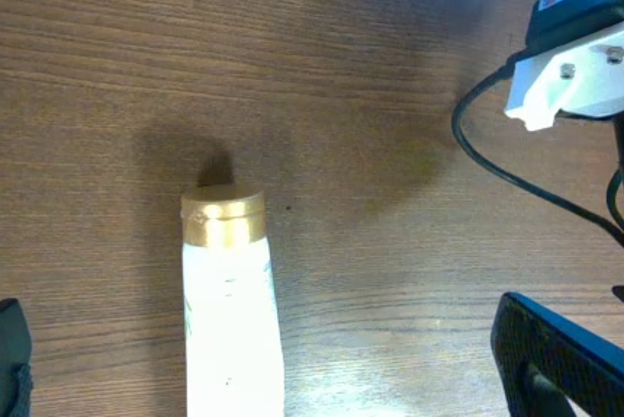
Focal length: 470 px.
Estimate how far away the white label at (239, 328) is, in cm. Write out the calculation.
Physical size ≈ 5.1 cm
Edges: (186, 330), (278, 327)
Size in the image = √((278 - 186)² + (330 - 327)²) = 92 px
Distance = focal length · physical size / size in the image = 470 · 5.1 / 92 = 26.1 cm
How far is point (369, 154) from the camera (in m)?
0.33
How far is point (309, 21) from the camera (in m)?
0.31
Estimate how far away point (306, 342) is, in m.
0.33
